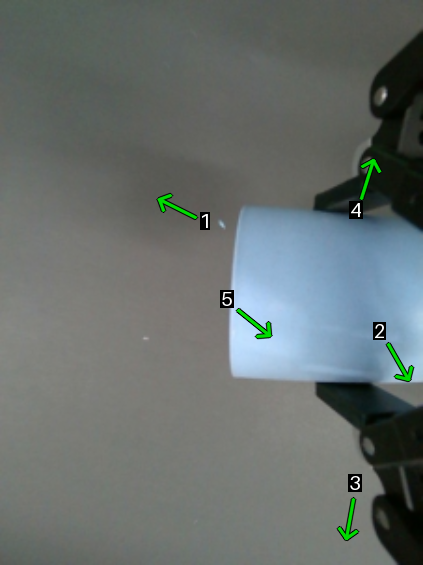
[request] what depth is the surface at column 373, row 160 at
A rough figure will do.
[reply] The z-distance from the camera to the surface at column 373, row 160 is 11 cm.
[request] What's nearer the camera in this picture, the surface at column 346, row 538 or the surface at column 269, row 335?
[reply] From the camera's viewpoint, the closer of the surface at column 346, row 538 and the surface at column 269, row 335 is the surface at column 269, row 335.
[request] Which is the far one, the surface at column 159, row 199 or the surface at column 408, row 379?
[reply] Of the surface at column 159, row 199 and the surface at column 408, row 379, the more distant from the viewpoint is the surface at column 159, row 199.
